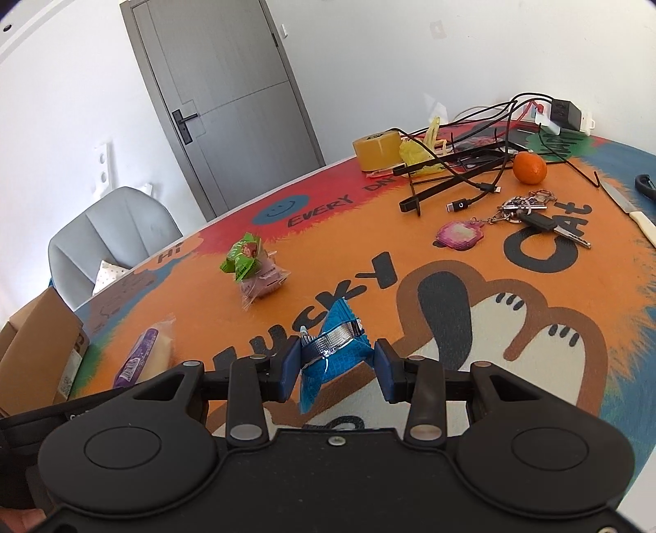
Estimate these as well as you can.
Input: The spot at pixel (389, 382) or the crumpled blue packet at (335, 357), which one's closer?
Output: spot at pixel (389, 382)
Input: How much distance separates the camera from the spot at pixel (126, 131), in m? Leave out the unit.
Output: 1.37
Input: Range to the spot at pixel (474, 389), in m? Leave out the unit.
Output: 0.08
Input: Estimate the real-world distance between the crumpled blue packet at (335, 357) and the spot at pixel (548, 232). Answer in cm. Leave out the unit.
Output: 22
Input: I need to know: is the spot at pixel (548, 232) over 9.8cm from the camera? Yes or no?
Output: Yes
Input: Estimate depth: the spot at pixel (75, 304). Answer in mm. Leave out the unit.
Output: 643
